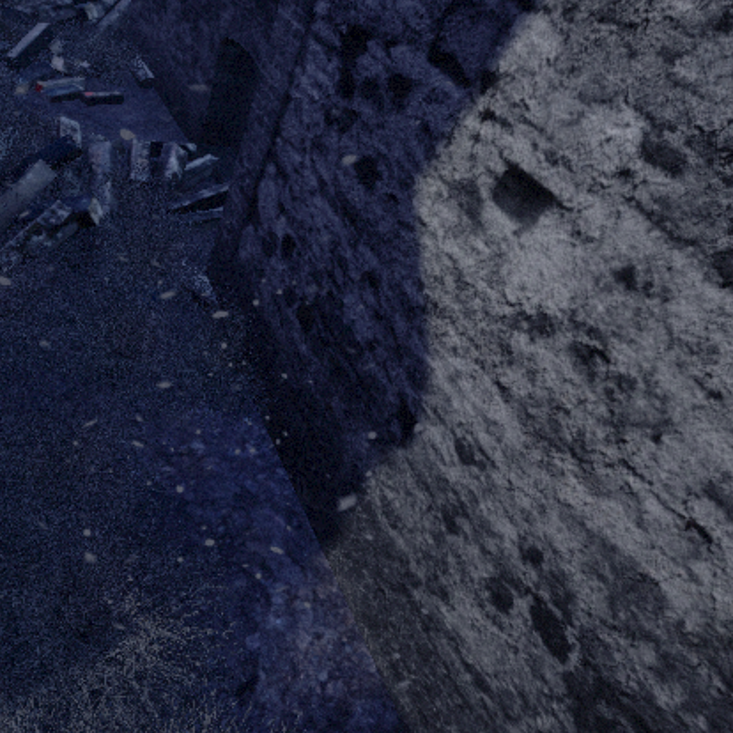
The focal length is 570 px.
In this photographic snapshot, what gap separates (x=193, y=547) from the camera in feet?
9.83

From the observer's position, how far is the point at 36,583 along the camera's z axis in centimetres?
249

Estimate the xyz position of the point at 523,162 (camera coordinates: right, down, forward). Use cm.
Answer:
(57, -77, 217)

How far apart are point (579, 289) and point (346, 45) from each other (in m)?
1.87

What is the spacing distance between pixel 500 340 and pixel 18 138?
4.75 metres

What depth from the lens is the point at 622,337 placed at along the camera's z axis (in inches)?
77.0

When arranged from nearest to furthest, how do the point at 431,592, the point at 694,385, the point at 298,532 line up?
1. the point at 694,385
2. the point at 431,592
3. the point at 298,532

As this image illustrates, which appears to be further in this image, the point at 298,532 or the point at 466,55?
the point at 298,532

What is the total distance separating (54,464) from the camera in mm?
2753

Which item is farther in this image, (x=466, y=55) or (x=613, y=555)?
(x=466, y=55)

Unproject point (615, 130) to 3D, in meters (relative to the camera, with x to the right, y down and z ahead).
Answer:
(0.78, -0.76, 1.90)

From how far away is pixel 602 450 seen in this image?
205 cm

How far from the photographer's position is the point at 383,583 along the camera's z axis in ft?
10.2

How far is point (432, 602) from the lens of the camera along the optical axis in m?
2.81

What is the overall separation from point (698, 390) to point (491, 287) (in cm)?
81

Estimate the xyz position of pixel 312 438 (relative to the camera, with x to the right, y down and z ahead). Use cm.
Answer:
(-36, 44, 355)

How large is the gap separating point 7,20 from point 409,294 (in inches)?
285

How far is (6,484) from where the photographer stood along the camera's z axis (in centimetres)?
259

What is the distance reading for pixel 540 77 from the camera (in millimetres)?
2074

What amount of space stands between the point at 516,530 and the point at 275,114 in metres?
2.84

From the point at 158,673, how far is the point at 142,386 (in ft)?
5.92

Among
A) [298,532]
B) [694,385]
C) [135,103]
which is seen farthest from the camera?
[135,103]

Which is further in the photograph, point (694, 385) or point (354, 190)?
point (354, 190)
